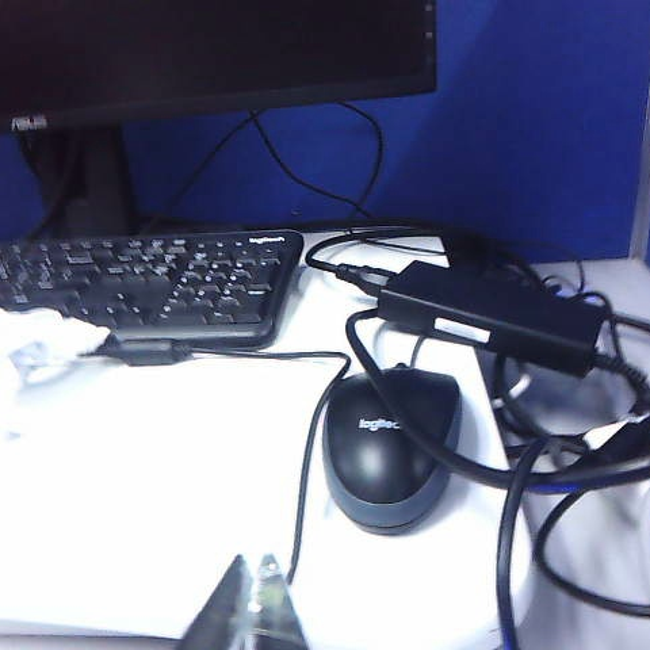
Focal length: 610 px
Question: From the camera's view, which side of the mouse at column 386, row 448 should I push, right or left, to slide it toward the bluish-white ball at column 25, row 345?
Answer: right

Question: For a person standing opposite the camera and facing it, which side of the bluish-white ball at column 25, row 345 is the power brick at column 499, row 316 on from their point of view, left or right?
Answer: left

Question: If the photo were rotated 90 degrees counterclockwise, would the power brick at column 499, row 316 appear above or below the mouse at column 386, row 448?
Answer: above

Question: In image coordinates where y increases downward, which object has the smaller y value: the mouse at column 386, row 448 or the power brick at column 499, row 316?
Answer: the power brick

